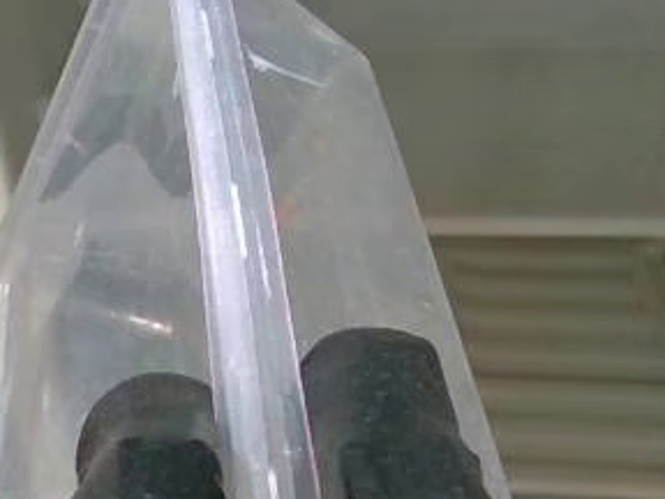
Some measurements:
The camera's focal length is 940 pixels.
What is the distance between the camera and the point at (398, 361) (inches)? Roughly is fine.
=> 3 inches
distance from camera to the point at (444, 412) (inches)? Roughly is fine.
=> 3 inches
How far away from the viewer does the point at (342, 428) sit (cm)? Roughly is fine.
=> 8 centimeters
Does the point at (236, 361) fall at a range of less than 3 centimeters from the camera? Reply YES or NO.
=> NO
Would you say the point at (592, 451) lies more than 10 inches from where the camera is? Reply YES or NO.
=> YES
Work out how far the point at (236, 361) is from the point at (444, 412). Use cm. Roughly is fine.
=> 2 centimeters
